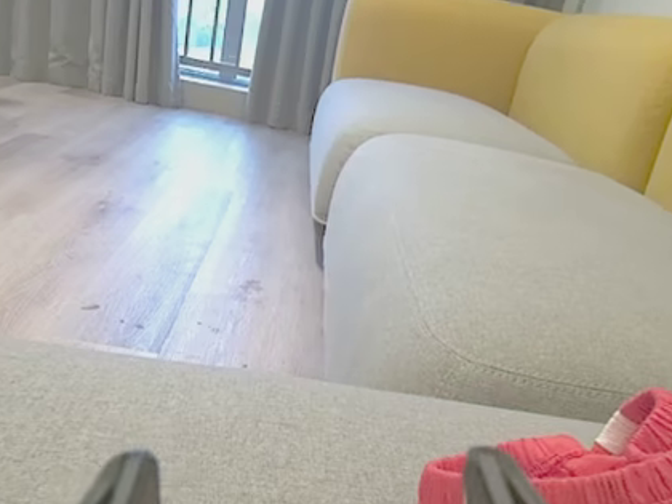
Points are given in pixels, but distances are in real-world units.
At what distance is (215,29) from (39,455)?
368.2cm

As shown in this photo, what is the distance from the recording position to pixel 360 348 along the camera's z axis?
781 mm

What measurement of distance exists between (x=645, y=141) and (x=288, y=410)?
60.43 inches

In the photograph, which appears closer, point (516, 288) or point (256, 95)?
point (516, 288)

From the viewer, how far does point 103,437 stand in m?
0.315

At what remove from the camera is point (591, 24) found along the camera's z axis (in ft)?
7.586

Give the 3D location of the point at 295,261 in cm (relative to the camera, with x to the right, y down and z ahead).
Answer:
(-9.6, 2.5, 186.1)

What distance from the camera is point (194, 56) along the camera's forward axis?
3.810m

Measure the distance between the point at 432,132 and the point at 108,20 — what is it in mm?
2298

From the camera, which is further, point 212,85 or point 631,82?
point 212,85

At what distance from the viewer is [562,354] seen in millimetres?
622

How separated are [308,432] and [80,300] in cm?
113.8

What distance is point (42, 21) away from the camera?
3.556 m

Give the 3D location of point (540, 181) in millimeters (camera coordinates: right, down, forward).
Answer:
(312, -103, 1259)

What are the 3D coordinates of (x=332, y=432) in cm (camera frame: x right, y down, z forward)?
(-0.2, 8.4, 35.6)

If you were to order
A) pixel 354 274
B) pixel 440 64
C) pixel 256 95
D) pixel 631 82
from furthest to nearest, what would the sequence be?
pixel 256 95 > pixel 440 64 > pixel 631 82 > pixel 354 274

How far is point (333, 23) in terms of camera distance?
360.4 centimetres

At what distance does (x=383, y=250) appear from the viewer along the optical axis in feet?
2.997

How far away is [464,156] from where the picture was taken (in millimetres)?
1347

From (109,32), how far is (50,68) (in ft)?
1.014

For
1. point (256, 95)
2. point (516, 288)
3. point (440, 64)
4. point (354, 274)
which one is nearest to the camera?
point (516, 288)

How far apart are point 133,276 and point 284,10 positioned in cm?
229.6

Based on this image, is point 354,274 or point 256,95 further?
point 256,95
